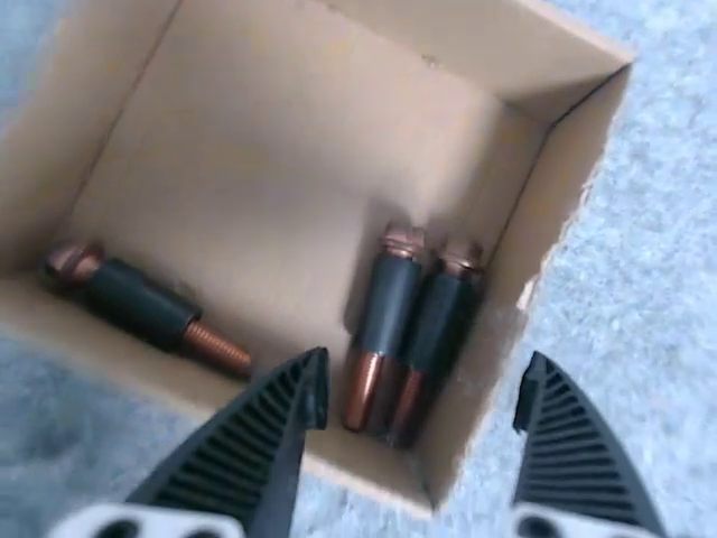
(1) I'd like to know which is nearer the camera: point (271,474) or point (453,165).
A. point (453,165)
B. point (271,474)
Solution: B
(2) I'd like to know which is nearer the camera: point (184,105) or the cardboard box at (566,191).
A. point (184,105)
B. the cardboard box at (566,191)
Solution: B
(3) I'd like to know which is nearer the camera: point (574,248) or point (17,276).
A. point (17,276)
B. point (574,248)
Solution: A
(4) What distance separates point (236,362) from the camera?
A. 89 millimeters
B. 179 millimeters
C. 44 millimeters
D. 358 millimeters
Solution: B
